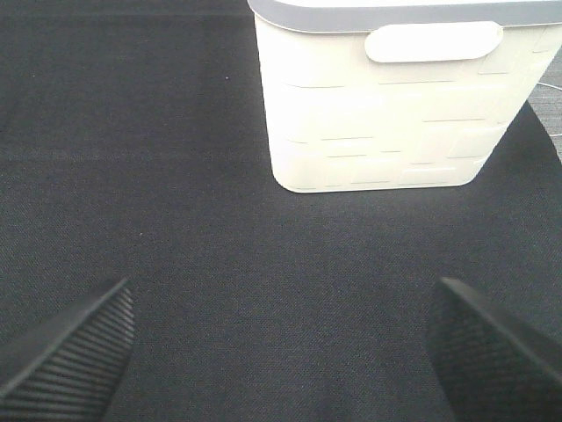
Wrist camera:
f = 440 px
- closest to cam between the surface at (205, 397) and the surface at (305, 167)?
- The surface at (205, 397)
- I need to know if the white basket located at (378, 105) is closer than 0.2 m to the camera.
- No
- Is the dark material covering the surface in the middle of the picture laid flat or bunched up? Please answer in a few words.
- Laid flat
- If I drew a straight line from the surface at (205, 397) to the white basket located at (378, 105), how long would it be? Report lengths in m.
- 0.259 m
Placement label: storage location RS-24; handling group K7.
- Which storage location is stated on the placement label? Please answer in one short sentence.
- The stated storage location is RS-24.
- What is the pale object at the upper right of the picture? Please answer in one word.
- Basket
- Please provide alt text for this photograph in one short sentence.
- A white basket with a grey rim rests on a dark surface in front of two ridged gripper fingers.
